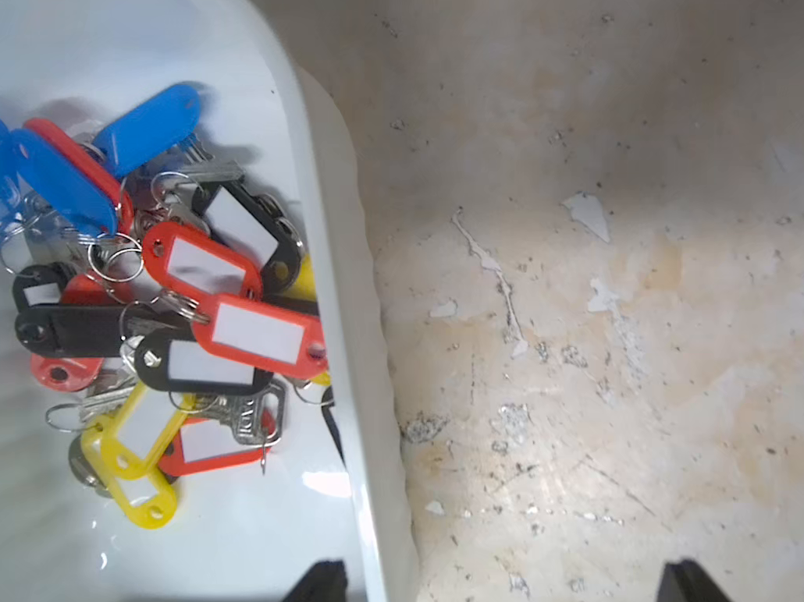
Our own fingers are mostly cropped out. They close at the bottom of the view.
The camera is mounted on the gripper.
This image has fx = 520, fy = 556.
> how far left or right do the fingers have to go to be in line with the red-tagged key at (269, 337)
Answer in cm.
8.0 cm left
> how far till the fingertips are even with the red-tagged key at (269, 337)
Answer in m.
approximately 0.105 m
